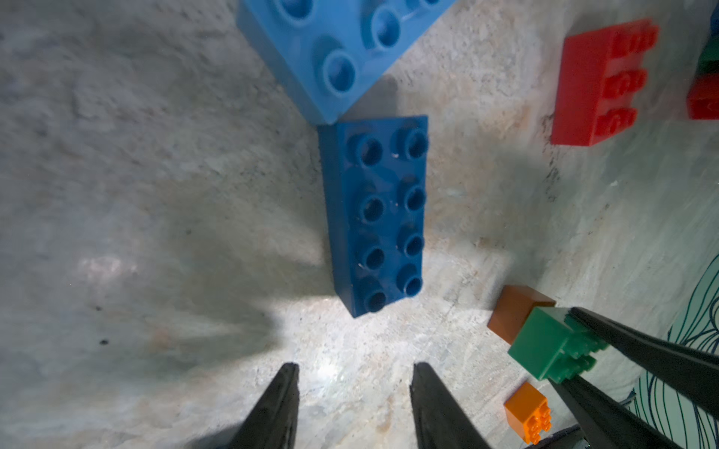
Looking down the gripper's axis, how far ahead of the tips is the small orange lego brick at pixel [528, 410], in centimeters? I'd say 6.9 cm.
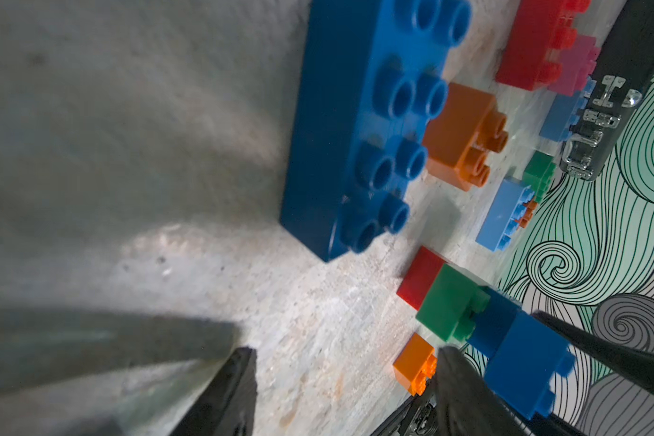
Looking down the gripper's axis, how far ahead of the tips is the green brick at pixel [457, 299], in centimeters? I'd say 5.6 cm.
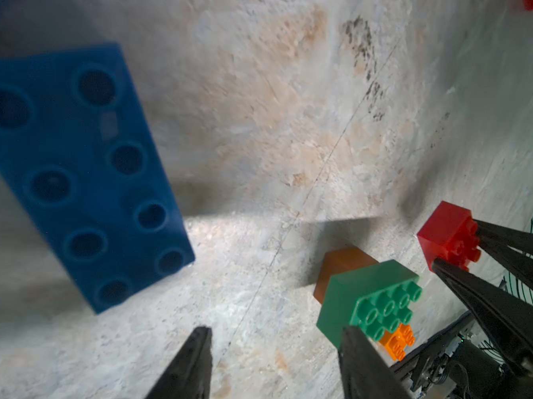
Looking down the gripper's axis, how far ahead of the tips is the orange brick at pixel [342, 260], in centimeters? I'd say 6.5 cm.
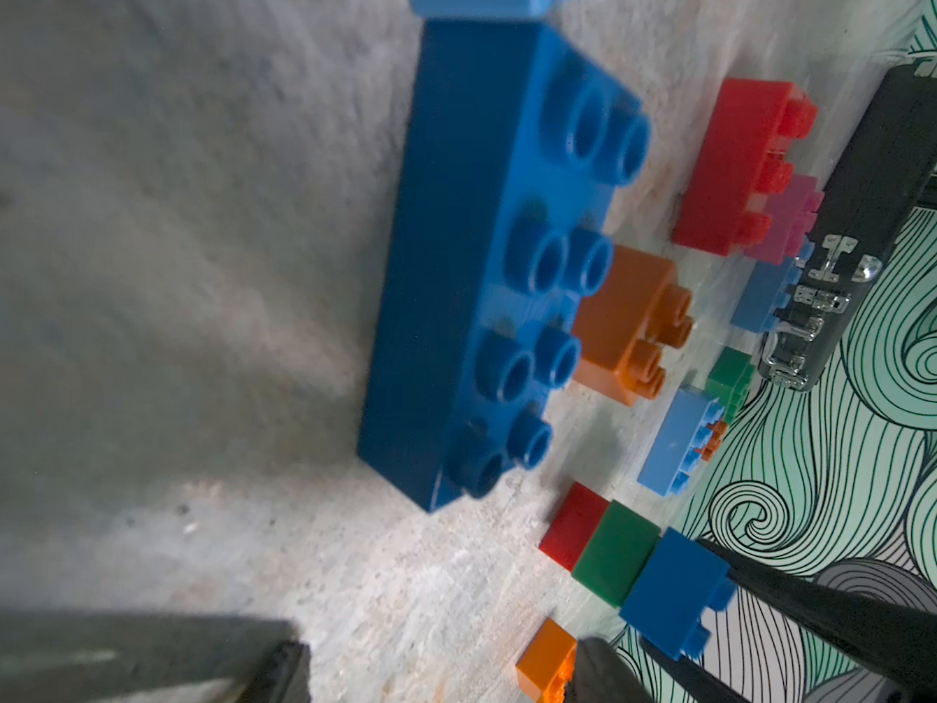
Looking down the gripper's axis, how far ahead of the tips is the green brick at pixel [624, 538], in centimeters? I'd say 6.9 cm.
